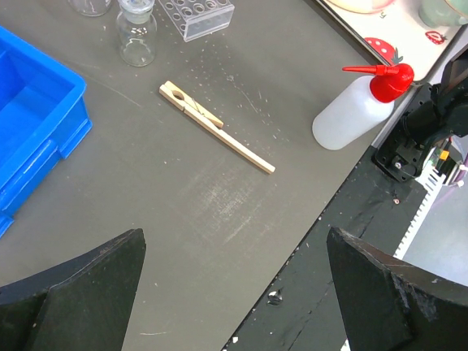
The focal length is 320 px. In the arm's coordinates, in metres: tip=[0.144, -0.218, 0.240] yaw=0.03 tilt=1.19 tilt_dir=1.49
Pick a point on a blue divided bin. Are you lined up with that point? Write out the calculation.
Blue divided bin: pixel (28, 121)
Where the gripper would land if it went straight down: (183, 271)
Error right in the picture ~ -0.182 m
Error up in the picture ~ 0.157 m
Picture right, in the arm's axes = (cos(yaw), sin(yaw)) = (cos(0.03), sin(0.03)) = (1.000, 0.030)
Picture up, in the arm's axes = (-sin(yaw), cos(yaw)) = (-0.030, 1.000)
Move = error right * picture right + error up * picture up = -0.182 * (1.000, 0.030) + 0.157 * (-0.030, 1.000) = (-0.187, 0.152) m
Goal = tip + move = (0.144, -0.218) + (-0.187, 0.152) = (-0.043, -0.066) m
Length of the move = sqrt((-0.187)**2 + 0.152**2) = 0.241 m
Lined up (within 0.02 m)? 0.241 >= 0.02, so no
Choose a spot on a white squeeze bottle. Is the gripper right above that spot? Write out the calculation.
White squeeze bottle: pixel (364, 105)
Where the gripper would land if it went straight down: (183, 271)
Error right in the picture ~ 0.184 m
Error up in the picture ~ 0.181 m
Picture right, in the arm's axes = (cos(yaw), sin(yaw)) = (cos(0.03), sin(0.03)) = (1.000, 0.030)
Picture up, in the arm's axes = (-sin(yaw), cos(yaw)) = (-0.030, 1.000)
Move = error right * picture right + error up * picture up = 0.184 * (1.000, 0.030) + 0.181 * (-0.030, 1.000) = (0.179, 0.187) m
Goal = tip + move = (0.144, -0.218) + (0.179, 0.187) = (0.323, -0.031) m
Length of the move = sqrt(0.179**2 + 0.187**2) = 0.259 m
Lined up (within 0.02 m)? 0.259 >= 0.02, so no
